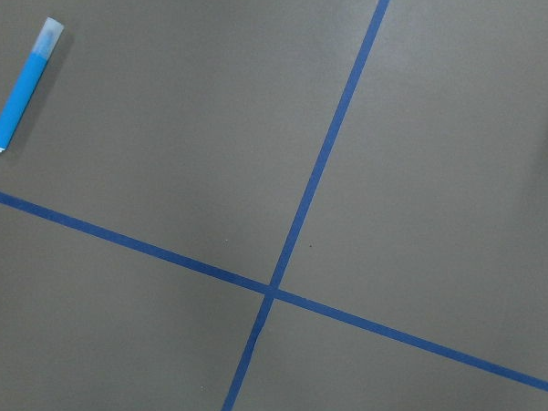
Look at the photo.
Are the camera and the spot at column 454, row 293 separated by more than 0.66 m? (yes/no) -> no
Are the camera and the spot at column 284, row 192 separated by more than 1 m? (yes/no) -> no
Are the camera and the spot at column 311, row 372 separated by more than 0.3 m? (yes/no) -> yes
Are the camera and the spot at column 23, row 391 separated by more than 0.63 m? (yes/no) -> no
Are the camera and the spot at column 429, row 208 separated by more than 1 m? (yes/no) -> no
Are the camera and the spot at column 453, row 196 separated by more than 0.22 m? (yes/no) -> yes
